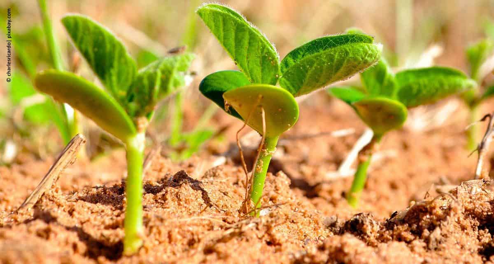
the green stem at column 134, row 195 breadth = 0.4 cm.
width of the wood splinter at column 54, row 171 in scene = 0.4 cm.
grip width for the soybean seedling at column 117, row 102 = 3.8 cm.
the large green leaf at column 327, row 62 estimated length = 2.9 cm.
true length of the green stem at column 134, row 195 = 3.1 cm.
the soybean seedling at column 117, row 102 depth value = 16.8 cm.
3D dist the green stem at column 134, row 195 to the wood splinter at column 54, row 171 = 4.2 cm.
